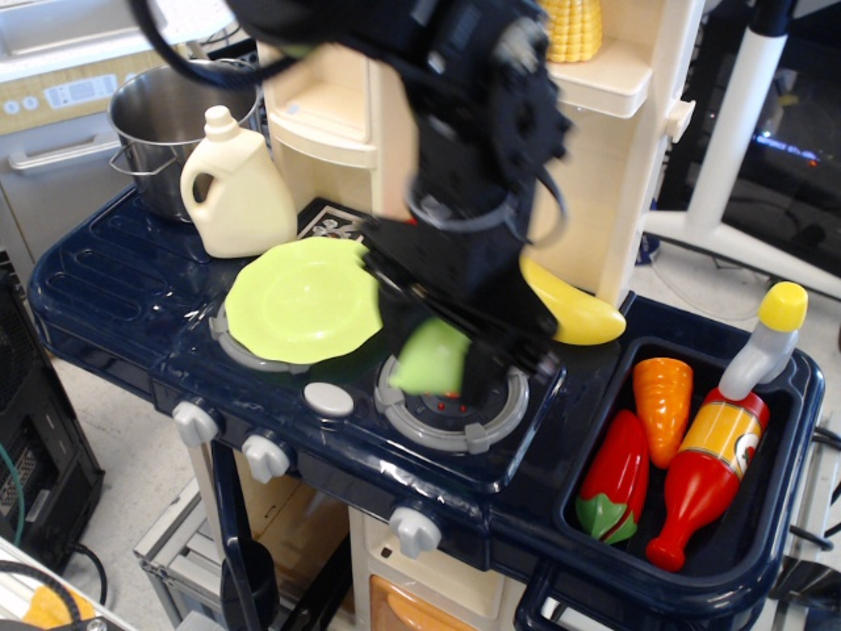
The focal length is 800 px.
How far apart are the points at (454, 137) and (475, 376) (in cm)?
11.4
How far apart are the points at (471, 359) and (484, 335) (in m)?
0.013
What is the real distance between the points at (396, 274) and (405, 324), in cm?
2.9
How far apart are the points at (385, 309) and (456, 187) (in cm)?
9.2
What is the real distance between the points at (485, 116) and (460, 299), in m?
0.079
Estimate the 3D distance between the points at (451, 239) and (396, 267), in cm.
5.3
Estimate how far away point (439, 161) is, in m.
0.279
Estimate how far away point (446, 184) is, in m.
0.284
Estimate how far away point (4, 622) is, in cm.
26.3
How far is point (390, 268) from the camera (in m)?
0.351
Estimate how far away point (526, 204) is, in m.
0.318
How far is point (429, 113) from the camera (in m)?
0.270
